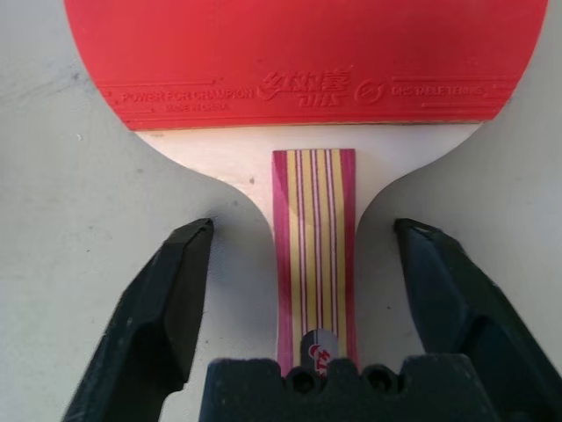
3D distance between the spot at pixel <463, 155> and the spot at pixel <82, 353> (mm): 173
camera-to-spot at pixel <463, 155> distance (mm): 135
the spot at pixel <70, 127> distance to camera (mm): 135
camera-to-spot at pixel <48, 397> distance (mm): 143
